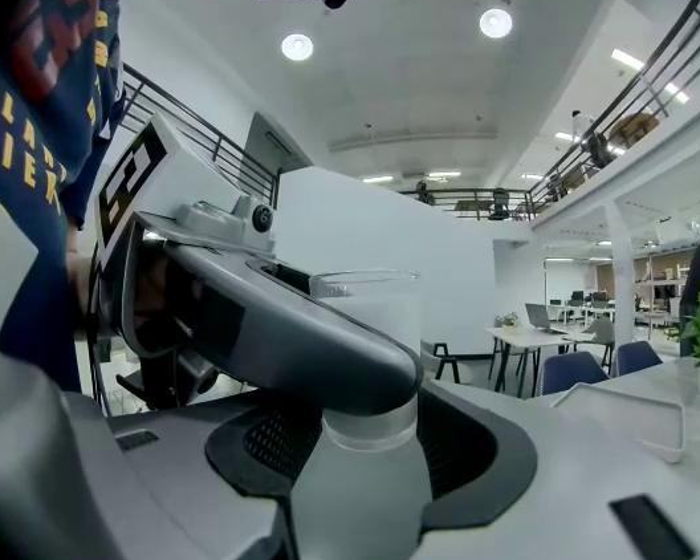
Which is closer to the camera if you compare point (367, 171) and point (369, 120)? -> point (369, 120)
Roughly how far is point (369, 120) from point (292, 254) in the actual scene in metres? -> 4.73 m
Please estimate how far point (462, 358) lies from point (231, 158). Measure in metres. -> 5.32 m
